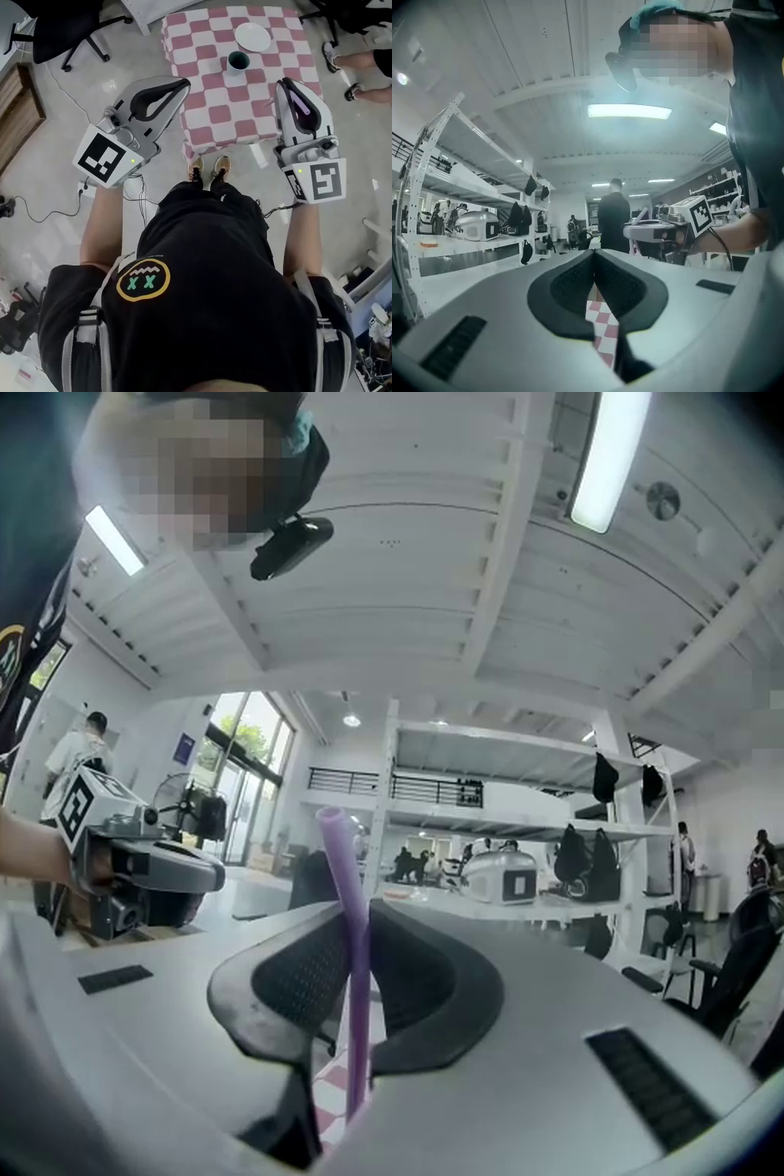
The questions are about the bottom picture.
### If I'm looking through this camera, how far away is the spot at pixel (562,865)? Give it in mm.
933 millimeters.

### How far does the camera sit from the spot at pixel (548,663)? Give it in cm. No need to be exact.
It's 177 centimeters away.

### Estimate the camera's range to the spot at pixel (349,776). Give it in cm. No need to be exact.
660 centimeters or so.

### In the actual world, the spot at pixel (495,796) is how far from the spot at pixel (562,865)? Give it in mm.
I get 5382 millimeters.

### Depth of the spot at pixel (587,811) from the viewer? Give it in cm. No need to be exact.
The spot at pixel (587,811) sits about 405 centimeters away.

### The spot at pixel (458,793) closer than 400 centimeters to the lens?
No

